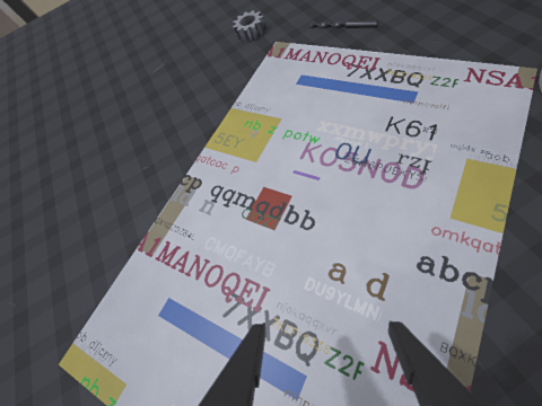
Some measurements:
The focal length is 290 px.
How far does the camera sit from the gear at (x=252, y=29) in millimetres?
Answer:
279mm.
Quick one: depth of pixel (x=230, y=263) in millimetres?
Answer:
Looks like 187mm.
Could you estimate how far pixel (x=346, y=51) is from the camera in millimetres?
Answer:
Close to 244mm.
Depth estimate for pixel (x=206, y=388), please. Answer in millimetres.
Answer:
It's 158mm away.
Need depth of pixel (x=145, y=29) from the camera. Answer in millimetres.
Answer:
Estimated at 358mm.
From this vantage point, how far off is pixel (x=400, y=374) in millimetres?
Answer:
133mm or so.
